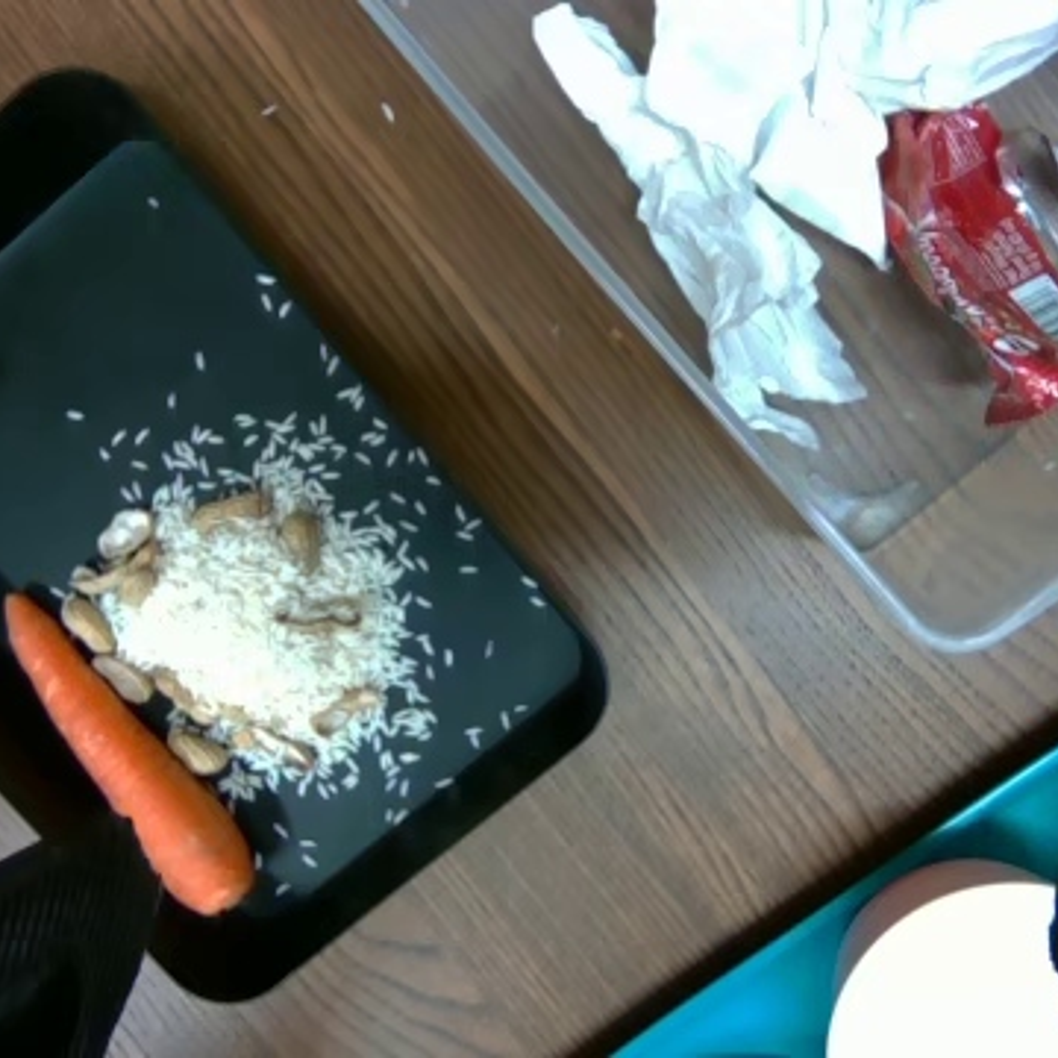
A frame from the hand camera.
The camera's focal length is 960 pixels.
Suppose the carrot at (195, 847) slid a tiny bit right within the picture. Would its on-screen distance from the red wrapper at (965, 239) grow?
no
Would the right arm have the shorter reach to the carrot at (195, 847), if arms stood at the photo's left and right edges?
no
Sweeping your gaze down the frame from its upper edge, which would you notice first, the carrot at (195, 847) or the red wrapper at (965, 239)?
the red wrapper
